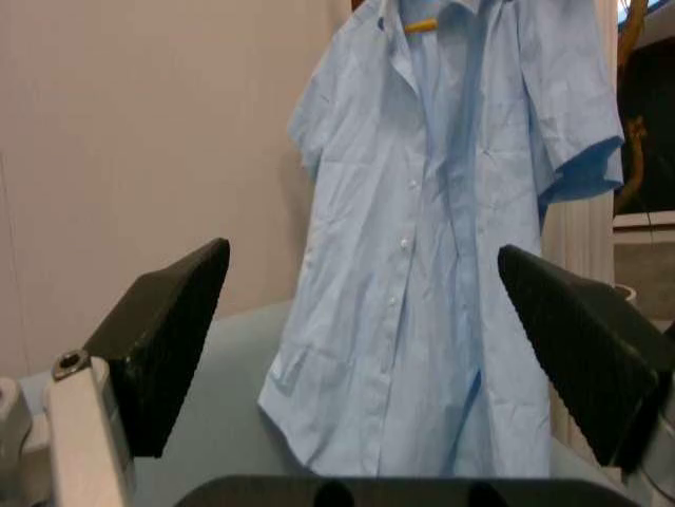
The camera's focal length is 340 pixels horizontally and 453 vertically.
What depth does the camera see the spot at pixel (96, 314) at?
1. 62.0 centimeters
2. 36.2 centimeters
1
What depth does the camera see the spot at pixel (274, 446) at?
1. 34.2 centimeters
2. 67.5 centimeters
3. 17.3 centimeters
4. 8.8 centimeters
2
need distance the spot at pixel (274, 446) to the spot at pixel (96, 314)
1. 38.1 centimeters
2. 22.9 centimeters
1
